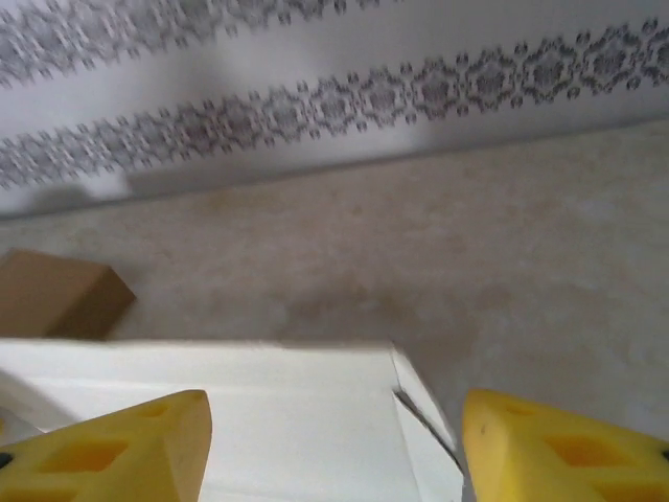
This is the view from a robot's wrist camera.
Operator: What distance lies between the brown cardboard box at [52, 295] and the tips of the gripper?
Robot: 38.9 cm
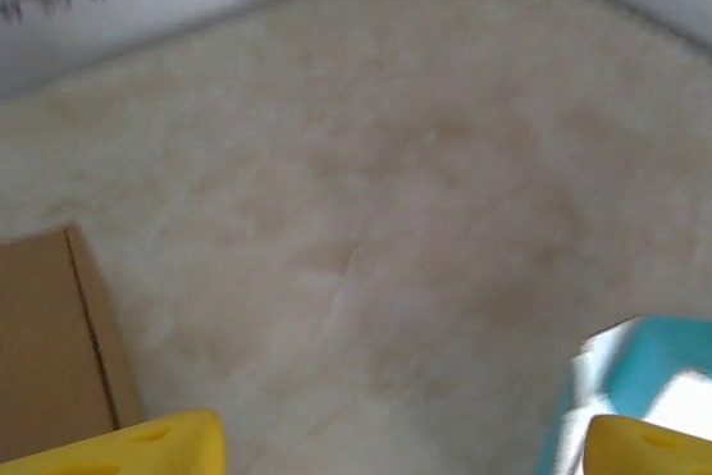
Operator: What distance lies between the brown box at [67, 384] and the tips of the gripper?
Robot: 16.4 cm
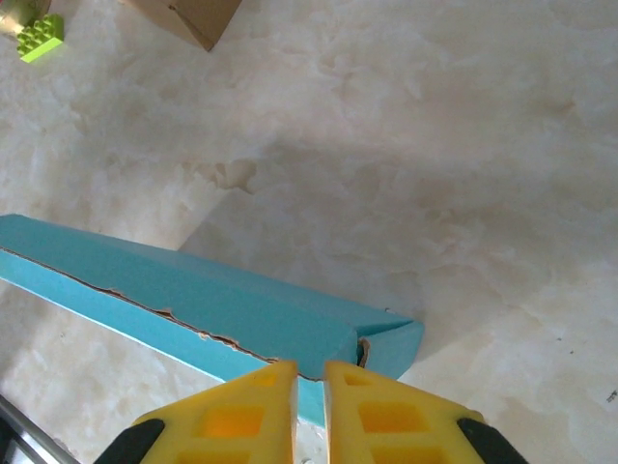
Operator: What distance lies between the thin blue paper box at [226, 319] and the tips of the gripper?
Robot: 3.9 cm
